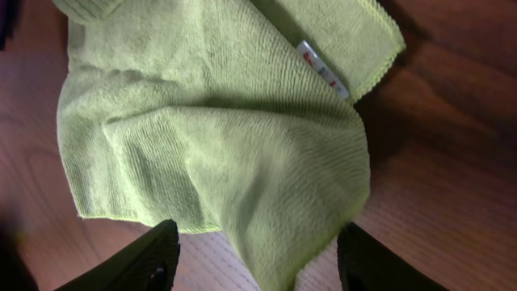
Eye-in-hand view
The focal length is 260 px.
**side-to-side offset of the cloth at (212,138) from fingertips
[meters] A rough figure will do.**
left: 0.02 meters

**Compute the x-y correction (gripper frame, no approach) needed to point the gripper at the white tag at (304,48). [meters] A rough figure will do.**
right: 0.02 meters, then up: 0.06 meters

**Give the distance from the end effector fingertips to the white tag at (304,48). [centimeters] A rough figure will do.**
10 centimeters

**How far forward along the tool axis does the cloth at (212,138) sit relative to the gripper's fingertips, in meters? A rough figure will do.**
0.06 meters

